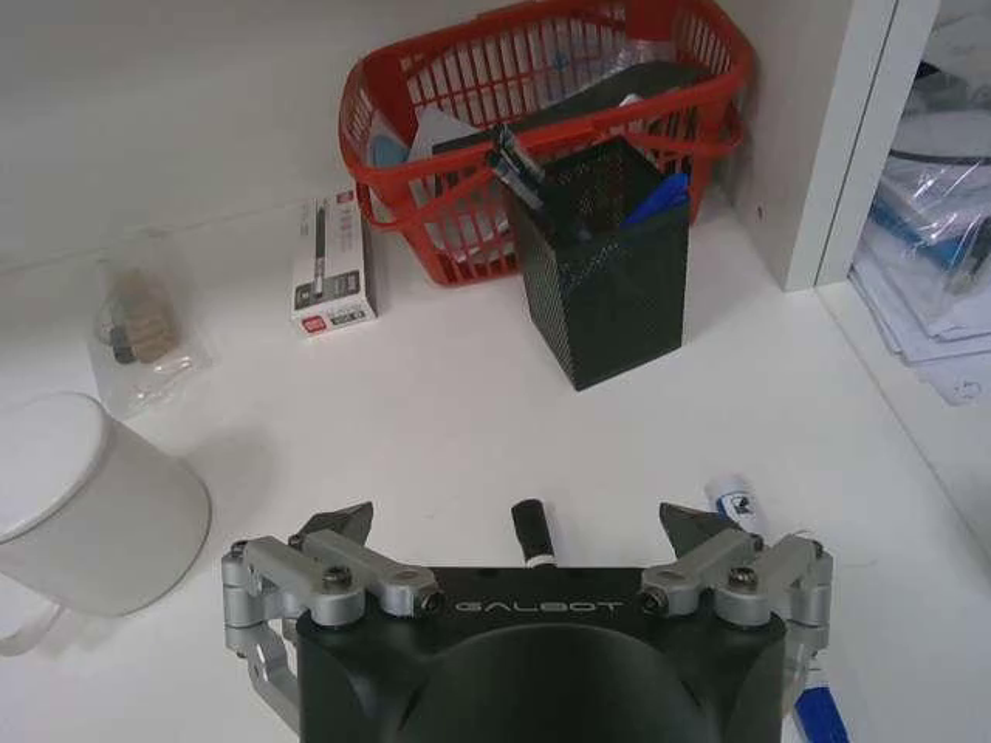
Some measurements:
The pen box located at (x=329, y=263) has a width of 6 cm.
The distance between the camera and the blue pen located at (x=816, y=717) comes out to 23 cm.
